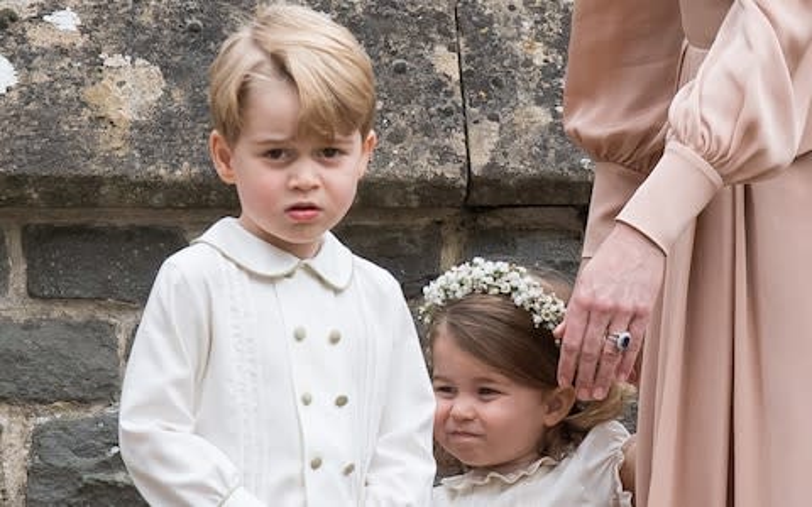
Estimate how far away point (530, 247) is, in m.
8.141
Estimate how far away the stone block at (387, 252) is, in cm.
796.9
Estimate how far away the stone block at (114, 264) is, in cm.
766.0
